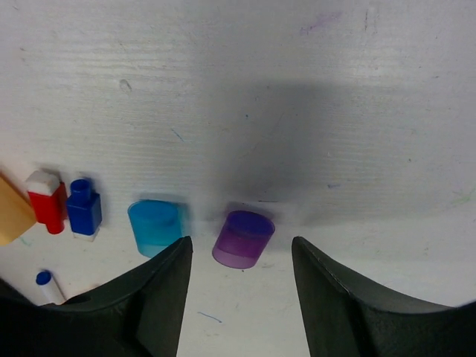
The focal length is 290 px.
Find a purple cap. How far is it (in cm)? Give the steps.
Pixel: (247, 232)
Opposite edges: (222, 229), (263, 250)
Span in the image = √((263 - 222)² + (250 - 229)²) = 46 px
Real span ≈ 2.4 cm
Distance = focal length · real span / span in the image = 290 · 2.4 / 46 = 15.1 cm
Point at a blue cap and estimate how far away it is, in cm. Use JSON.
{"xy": [43, 278], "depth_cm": 20.9}
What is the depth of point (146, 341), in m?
0.08
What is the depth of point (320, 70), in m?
0.10
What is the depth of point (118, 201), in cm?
15.6
